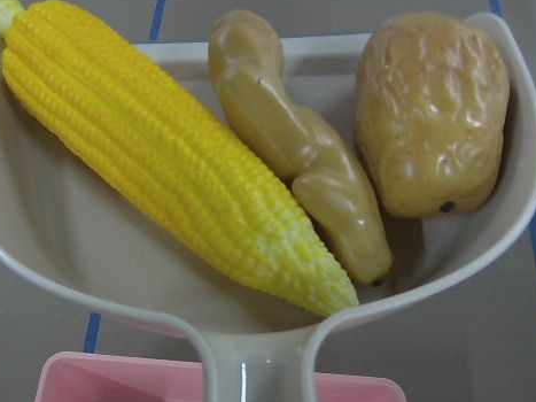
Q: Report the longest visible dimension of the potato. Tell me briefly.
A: End to end, the potato spans about 68 mm.
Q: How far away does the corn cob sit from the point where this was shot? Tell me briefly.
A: The z-distance from the camera to the corn cob is 189 mm.
